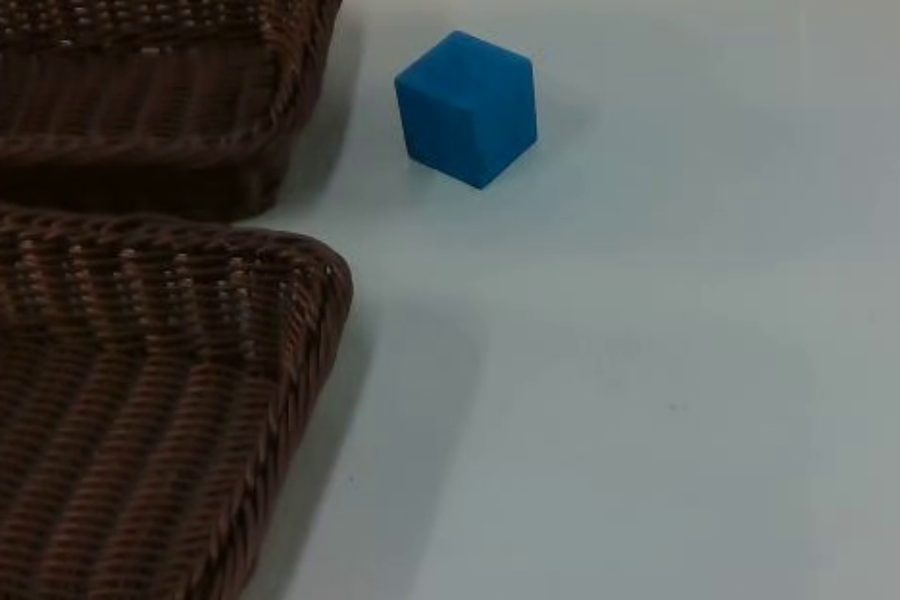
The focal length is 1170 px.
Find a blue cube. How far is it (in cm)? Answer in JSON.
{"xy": [468, 95], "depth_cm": 55.7}
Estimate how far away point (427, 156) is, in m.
0.595
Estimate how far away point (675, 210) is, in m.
0.570
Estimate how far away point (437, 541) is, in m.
0.453
